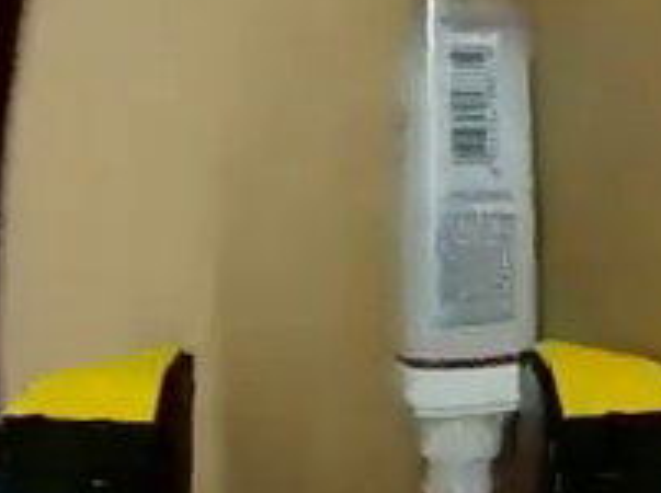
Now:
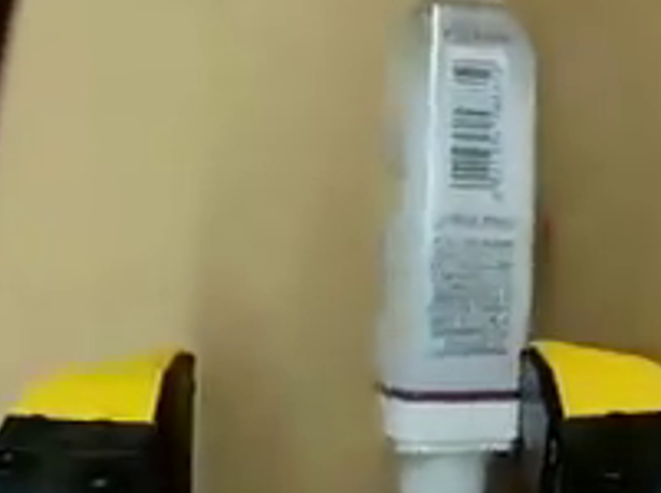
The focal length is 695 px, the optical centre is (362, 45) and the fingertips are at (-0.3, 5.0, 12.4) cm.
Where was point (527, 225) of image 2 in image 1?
[525, 197]
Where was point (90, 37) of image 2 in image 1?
[103, 29]
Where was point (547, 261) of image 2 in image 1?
[544, 230]
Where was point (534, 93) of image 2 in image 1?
[527, 72]
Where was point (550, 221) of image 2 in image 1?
[545, 192]
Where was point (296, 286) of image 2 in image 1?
[309, 259]
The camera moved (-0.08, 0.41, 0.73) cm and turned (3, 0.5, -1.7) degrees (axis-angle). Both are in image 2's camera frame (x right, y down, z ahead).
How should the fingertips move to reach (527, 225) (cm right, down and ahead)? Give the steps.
In image 1: (525, 197)
Lens distortion: too large to triangulate
Depth ≈ 13.0 cm
Right of the camera ≈ 3.2 cm
Down from the camera ≈ 3.5 cm
From the fingertips = (right, down, depth) - fingertips = (3.2, 3.5, 13.0) - (-0.3, 5.0, 12.4) = (3.5, -1.5, 0.6) cm
Between the fingers? maybe
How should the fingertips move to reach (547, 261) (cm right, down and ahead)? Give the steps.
In image 1: (544, 230)
Lens distortion: too large to triangulate
Depth ≈ 13.8 cm
Right of the camera ≈ 3.9 cm
Down from the camera ≈ 4.6 cm
From the fingertips = (right, down, depth) - fingertips = (3.9, 4.6, 13.8) - (-0.3, 5.0, 12.4) = (4.2, -0.4, 1.4) cm
Between the fingers? maybe
